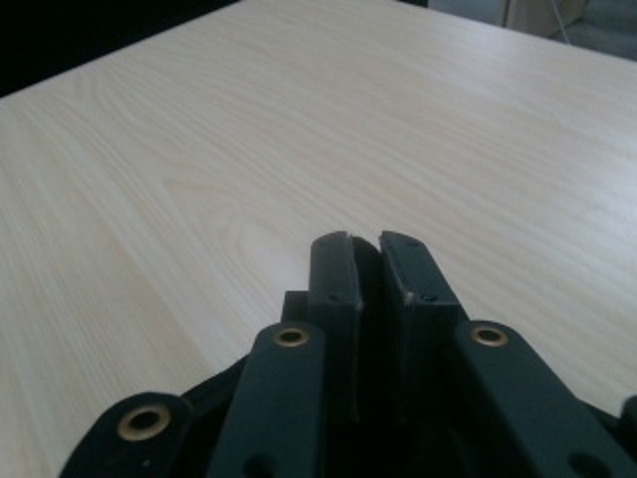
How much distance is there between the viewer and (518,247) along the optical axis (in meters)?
0.245

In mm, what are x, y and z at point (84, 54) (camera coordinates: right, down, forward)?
(-302, -238, 559)

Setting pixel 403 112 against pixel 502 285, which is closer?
pixel 502 285

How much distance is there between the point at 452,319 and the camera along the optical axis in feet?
0.258

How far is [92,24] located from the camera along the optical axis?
21.81 inches

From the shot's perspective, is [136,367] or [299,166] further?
[299,166]

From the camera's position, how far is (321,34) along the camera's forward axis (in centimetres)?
46.4

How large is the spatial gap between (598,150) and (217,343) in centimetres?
27.8

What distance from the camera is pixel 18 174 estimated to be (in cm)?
36.0

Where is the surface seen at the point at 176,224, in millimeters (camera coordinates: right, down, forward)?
(-96, -10, 293)

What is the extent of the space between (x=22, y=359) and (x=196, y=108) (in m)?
0.247

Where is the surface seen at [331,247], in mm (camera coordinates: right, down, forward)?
(3, 2, 102)

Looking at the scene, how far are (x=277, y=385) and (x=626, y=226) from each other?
0.262 meters

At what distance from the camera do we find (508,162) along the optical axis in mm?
295

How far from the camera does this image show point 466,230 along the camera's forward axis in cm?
25.9

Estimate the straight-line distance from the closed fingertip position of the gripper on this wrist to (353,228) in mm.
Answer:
159

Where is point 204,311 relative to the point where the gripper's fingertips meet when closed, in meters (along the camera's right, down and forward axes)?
(-0.074, 0.034, 0.130)

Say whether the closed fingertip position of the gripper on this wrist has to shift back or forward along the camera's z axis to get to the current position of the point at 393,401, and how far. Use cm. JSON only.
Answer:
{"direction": "back", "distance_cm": 2.8}

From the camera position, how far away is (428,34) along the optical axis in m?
0.435

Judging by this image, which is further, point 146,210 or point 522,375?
point 146,210

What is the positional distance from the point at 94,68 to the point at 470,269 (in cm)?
46.1

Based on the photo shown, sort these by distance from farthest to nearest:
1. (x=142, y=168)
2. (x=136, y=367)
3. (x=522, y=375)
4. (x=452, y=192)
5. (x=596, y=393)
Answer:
(x=142, y=168) > (x=452, y=192) > (x=136, y=367) > (x=596, y=393) > (x=522, y=375)

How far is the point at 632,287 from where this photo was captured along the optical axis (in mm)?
220

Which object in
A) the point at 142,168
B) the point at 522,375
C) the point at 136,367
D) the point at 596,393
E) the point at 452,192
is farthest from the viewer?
the point at 142,168

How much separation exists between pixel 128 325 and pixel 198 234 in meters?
0.071

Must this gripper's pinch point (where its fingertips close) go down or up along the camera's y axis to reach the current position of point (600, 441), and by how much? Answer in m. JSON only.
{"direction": "down", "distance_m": 0.018}

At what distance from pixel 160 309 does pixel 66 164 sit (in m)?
0.193
